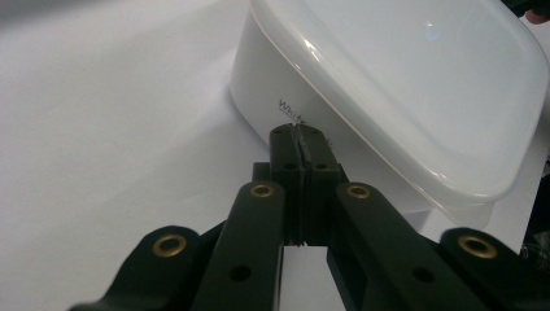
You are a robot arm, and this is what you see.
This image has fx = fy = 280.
Which one is deeper in the image, the point at (x=483, y=42) or the white lidded container at (x=404, y=84)? Return JSON. Answer: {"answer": "point at (x=483, y=42)"}
Which one is deeper in the image, the point at (x=514, y=239) or the point at (x=470, y=20)? Return JSON. Answer: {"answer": "point at (x=514, y=239)"}
Quick one: depth of the point at (x=158, y=195) in cm? Return JSON. Answer: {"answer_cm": 11.3}
Is the separation between the point at (x=42, y=36) and the camera under 8cm? Return JSON. Answer: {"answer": false}
Give me the depth of the point at (x=71, y=115). In cm, please. Return JSON. Answer: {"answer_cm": 11.4}
Is the point at (x=426, y=17) in excess of 17cm from the lens? Return JSON. Answer: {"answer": false}
Give the 3D distance separating the point at (x=514, y=239) and the white lidded container at (x=404, y=84). In cm, please. Return JSON. Answer: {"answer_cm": 15.4}
